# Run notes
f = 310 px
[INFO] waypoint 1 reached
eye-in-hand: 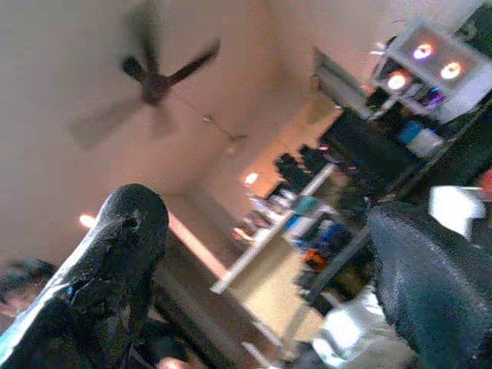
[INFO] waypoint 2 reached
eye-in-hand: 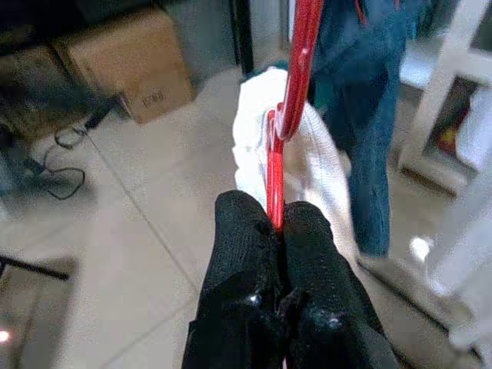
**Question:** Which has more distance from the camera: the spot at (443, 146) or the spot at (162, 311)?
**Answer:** The spot at (443, 146)

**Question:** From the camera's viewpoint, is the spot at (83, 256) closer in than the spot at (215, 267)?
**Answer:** No

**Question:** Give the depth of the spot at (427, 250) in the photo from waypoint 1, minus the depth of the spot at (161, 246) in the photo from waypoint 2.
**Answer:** -99.0 cm

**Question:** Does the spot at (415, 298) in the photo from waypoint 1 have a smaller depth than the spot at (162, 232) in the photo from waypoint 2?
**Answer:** Yes

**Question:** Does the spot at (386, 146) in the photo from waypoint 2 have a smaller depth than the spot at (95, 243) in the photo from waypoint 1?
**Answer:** No

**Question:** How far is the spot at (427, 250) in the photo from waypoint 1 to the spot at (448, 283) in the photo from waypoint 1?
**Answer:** 0.8 cm

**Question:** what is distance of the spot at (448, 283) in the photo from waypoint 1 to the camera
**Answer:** 6.5 cm

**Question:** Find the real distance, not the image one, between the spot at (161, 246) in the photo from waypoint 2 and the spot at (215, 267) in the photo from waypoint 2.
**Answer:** 105.4 cm

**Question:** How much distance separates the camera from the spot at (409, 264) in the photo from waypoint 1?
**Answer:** 7.8 cm

